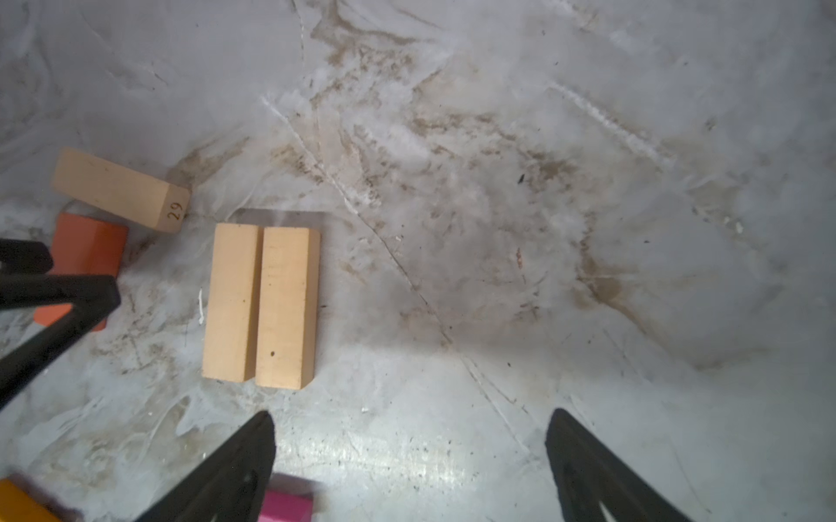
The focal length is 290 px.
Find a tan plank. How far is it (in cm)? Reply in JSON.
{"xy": [291, 245], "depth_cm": 14.8}
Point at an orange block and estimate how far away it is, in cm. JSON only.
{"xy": [88, 242], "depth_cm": 16.2}
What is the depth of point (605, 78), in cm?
14.6
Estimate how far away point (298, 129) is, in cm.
16.6
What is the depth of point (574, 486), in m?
0.082
